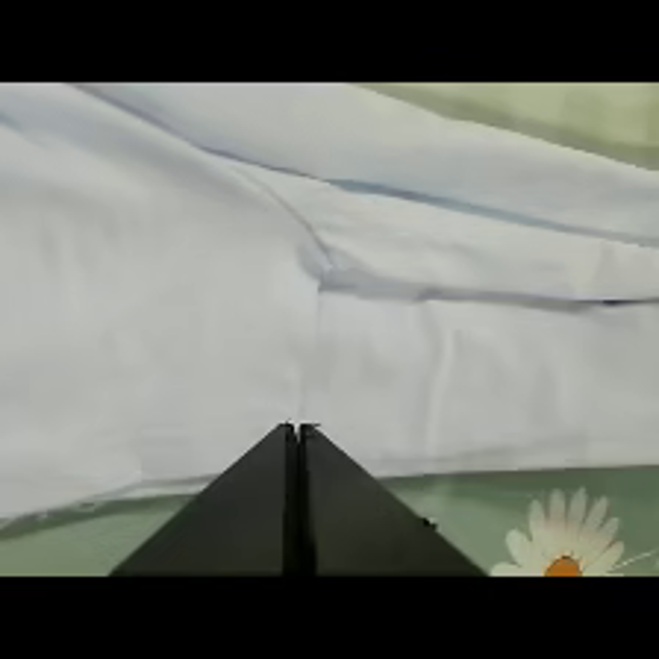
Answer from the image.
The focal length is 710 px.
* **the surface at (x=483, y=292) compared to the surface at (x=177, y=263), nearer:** The surface at (x=177, y=263)
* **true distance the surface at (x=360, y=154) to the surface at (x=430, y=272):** 6.8cm
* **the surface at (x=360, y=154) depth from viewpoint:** 32.1cm
